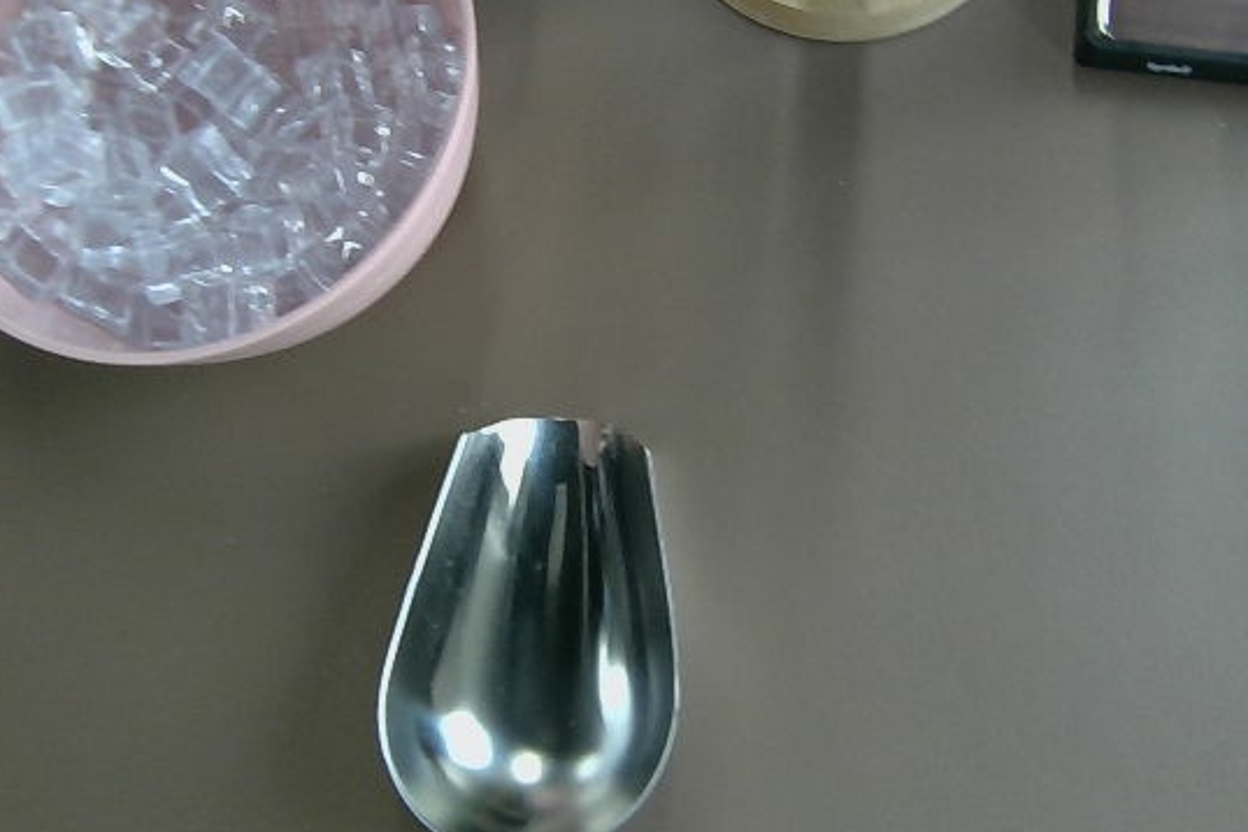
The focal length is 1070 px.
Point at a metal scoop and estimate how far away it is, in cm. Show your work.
Location: (531, 670)
Opposite edges: (389, 651), (675, 651)
Size in pixels = 675 − 389 = 286 px
True size ≈ 9.6 cm
Distance = focal length × true size / size in pixels = 1070 × 9.6 / 286 = 35.9 cm
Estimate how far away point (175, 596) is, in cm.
40.5
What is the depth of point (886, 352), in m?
0.409
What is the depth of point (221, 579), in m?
0.405
